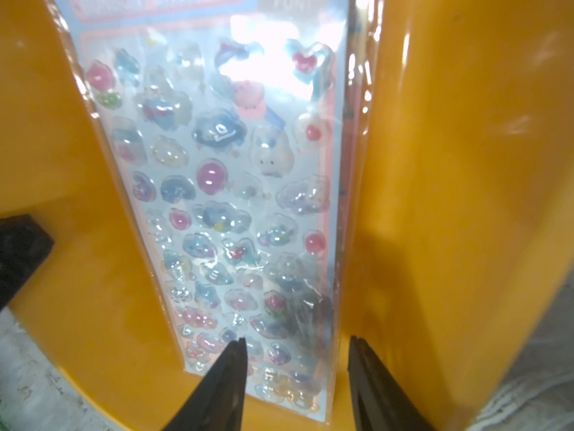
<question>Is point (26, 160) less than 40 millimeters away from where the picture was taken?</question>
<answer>No</answer>
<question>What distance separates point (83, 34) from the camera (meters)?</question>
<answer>Around 0.087 meters</answer>
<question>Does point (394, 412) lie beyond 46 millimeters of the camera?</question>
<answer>Yes</answer>
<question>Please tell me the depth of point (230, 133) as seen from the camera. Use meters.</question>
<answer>Around 0.088 meters</answer>
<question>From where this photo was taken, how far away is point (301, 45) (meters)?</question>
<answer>Around 0.069 meters</answer>
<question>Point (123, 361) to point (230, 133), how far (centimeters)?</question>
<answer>Around 13.5 centimeters</answer>
